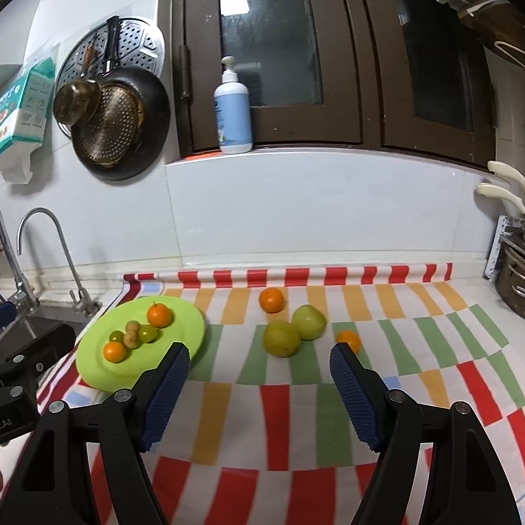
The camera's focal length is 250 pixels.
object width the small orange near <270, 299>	42mm.
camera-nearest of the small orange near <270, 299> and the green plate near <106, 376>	The green plate.
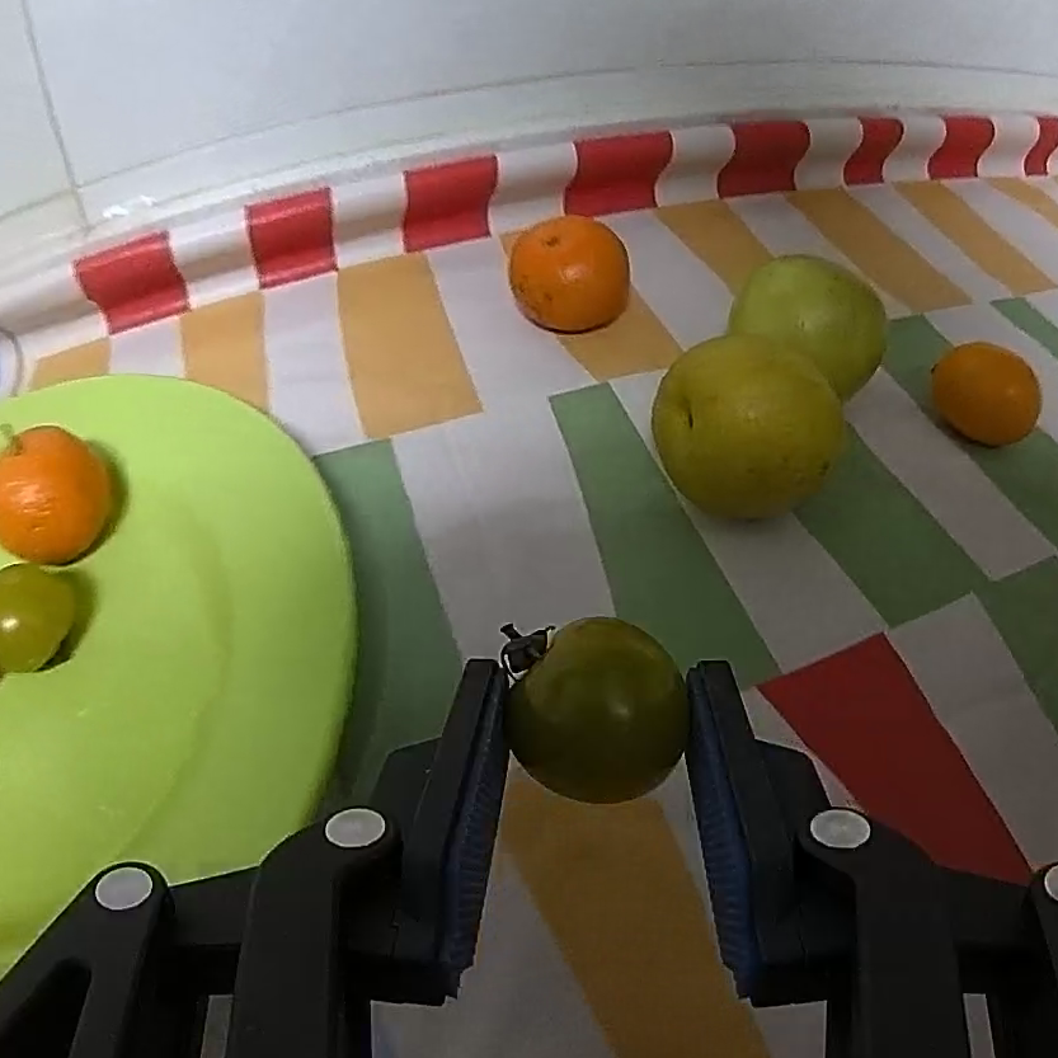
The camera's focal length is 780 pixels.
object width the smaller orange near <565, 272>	41mm.
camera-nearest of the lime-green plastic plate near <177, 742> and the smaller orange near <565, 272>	The lime-green plastic plate.
